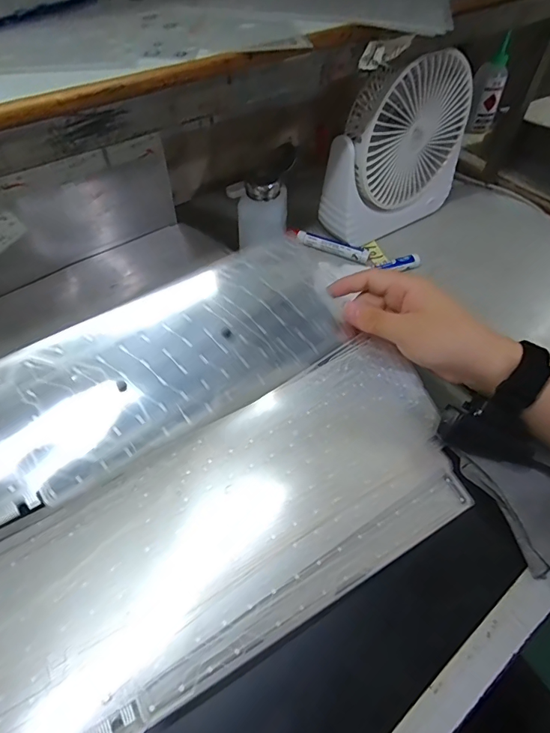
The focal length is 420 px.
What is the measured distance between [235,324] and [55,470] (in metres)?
0.176

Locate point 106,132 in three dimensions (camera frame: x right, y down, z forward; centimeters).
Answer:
(-10.7, -14.9, 26.6)

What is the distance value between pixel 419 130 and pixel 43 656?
60.0 cm

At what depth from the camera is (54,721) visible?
0.803 feet

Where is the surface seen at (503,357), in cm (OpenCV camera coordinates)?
(18.1, -0.7, 33.2)

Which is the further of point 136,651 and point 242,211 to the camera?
point 242,211

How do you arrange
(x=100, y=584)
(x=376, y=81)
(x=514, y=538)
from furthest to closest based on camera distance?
(x=376, y=81) → (x=514, y=538) → (x=100, y=584)

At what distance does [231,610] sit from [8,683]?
139mm

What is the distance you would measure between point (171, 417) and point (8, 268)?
0.874 feet

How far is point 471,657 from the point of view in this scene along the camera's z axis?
285 millimetres

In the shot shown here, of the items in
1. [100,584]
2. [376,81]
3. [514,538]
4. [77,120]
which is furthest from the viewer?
[376,81]

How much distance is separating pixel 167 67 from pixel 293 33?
10.6 centimetres

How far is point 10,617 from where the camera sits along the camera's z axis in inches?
10.84

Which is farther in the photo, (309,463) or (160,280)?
(160,280)

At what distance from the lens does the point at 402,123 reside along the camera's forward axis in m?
0.463

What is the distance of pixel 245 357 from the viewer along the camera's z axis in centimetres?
35.3

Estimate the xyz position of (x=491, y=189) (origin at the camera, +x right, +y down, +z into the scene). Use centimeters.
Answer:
(34.3, -28.1, 66.2)

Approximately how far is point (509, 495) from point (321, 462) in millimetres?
155

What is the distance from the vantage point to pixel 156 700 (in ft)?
0.829

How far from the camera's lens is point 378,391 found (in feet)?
1.249

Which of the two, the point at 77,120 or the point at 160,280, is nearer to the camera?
the point at 77,120

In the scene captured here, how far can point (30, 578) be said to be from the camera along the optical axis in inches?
11.39

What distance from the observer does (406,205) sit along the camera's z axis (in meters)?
0.552
